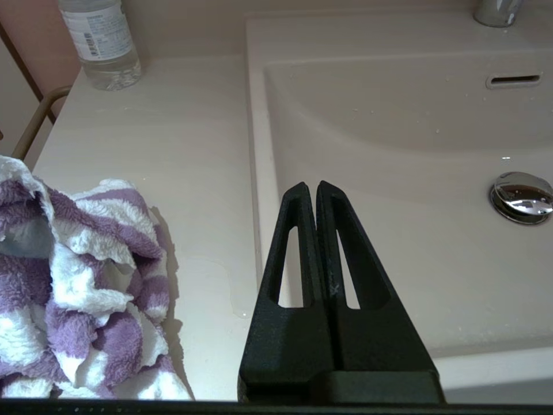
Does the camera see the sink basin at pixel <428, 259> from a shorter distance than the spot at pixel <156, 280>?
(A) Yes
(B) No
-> (B) No
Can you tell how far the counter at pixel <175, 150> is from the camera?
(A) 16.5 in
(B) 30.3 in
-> (A) 16.5 in
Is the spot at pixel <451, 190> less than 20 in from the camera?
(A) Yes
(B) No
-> (A) Yes
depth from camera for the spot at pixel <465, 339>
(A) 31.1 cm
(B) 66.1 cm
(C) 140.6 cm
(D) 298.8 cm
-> (A) 31.1 cm
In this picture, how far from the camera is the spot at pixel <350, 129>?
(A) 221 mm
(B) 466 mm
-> (B) 466 mm
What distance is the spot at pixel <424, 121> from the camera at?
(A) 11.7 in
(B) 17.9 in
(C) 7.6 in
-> (B) 17.9 in
